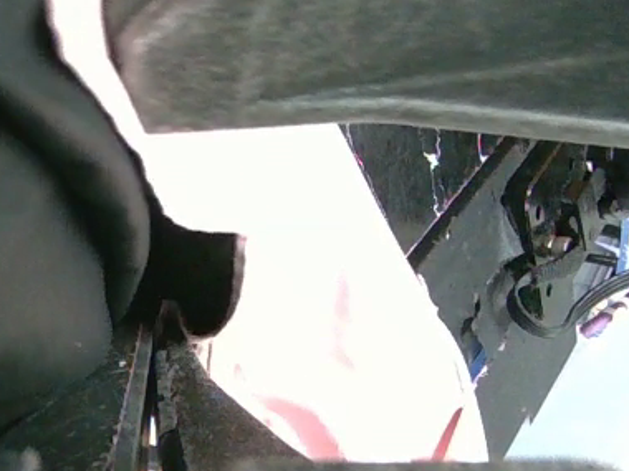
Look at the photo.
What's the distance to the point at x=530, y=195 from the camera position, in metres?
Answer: 0.308 m
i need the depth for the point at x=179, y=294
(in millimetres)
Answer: 139 mm
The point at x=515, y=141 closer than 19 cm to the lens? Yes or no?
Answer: No
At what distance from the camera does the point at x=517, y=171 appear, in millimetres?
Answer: 313 mm
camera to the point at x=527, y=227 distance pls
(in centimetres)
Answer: 31.2 cm
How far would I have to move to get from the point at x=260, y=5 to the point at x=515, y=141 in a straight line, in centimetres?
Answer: 26.0 cm
